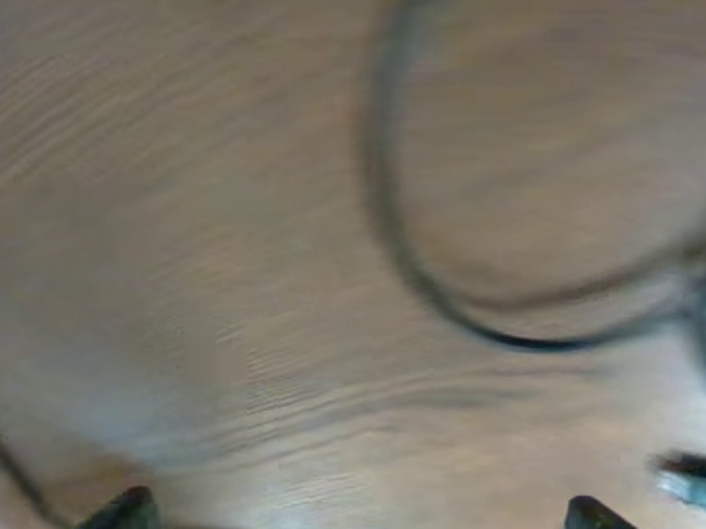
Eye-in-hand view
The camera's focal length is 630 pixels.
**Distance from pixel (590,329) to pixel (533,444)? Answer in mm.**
59 millimetres

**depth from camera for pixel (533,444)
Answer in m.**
0.270 metres

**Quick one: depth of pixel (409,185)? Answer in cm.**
25.0 centimetres

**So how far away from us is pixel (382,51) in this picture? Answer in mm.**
238 millimetres

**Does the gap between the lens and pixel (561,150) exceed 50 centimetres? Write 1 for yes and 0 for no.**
0

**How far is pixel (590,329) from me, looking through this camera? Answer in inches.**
9.7 inches

